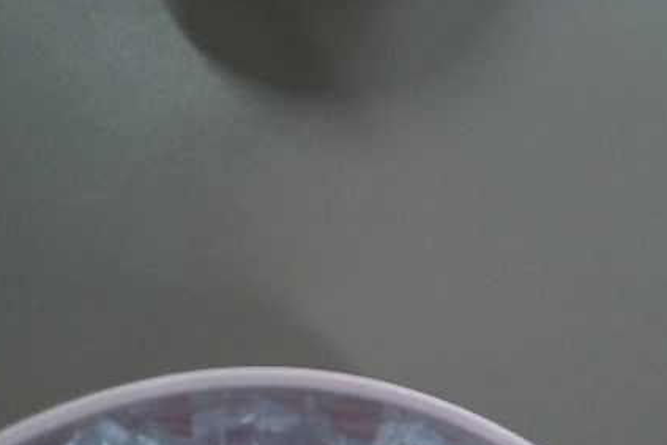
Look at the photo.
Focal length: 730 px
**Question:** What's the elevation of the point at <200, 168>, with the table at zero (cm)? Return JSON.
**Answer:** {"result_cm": 0.0}

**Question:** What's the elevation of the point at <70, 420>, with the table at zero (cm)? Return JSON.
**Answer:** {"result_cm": 8.7}

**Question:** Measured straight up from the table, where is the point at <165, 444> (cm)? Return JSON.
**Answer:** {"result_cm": 7.7}

